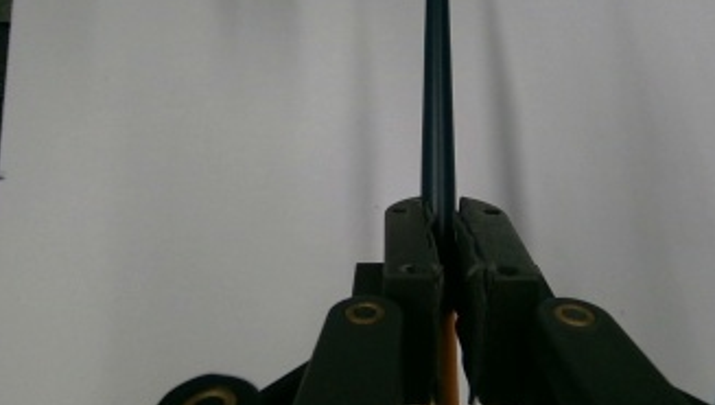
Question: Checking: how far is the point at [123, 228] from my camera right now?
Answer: 7.6 inches

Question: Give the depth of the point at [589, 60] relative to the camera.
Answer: 7.3 inches

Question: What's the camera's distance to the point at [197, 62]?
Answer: 8.3 inches

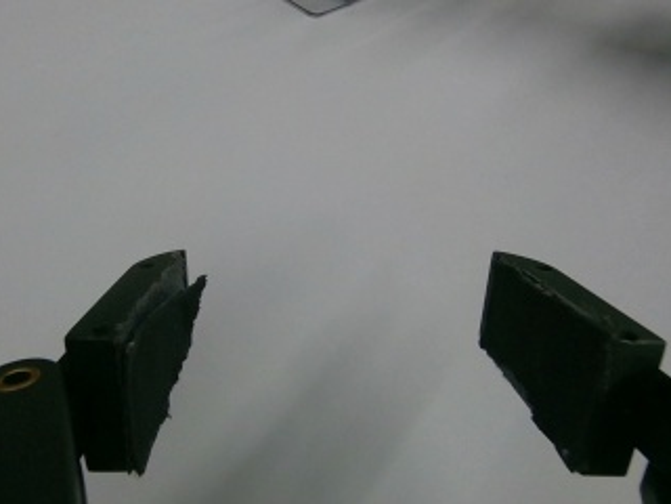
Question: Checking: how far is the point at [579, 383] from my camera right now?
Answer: 3.0 inches

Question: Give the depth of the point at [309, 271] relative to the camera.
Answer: 8.4 inches

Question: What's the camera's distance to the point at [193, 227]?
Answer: 8.6 inches

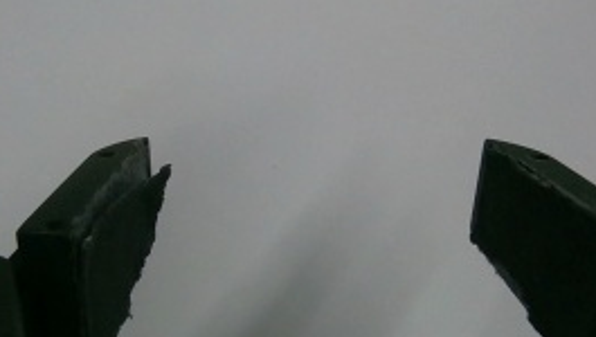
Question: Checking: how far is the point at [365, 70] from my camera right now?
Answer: 8.9 inches

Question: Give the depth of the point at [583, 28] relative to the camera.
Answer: 10.5 inches

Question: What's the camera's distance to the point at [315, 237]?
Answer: 7.1 inches

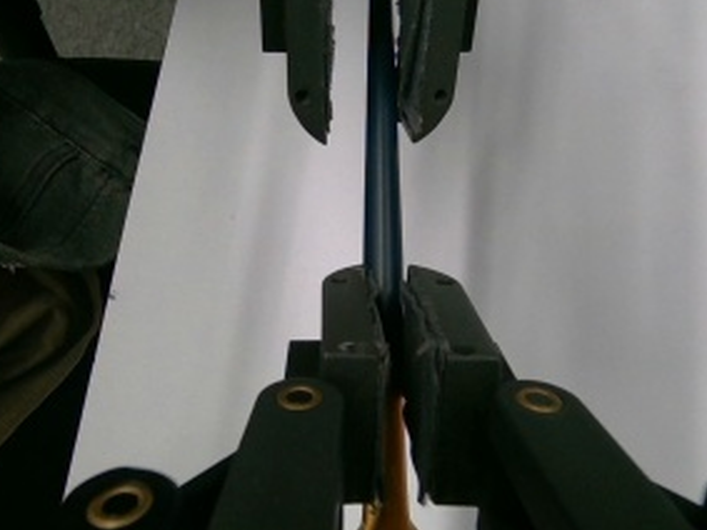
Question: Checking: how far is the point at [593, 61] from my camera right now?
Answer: 9.7 inches

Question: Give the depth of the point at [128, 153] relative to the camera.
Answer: 12.9 inches

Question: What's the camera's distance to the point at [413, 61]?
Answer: 4.1 inches

